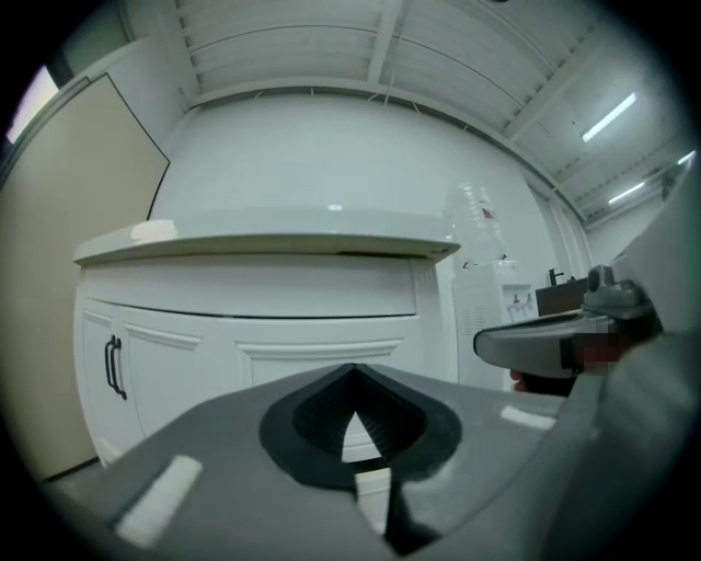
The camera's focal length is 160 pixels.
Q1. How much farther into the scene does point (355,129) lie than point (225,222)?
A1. Looks like 82 centimeters.

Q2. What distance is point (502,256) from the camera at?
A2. It's 64 centimeters away.

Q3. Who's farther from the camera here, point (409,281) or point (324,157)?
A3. I'd go with point (324,157).

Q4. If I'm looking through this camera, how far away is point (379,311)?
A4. It's roughly 25 centimeters from the lens.

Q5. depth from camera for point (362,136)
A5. Estimated at 99 centimeters.

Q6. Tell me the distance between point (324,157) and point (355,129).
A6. roughly 44 centimeters

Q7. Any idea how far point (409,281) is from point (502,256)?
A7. approx 75 centimeters

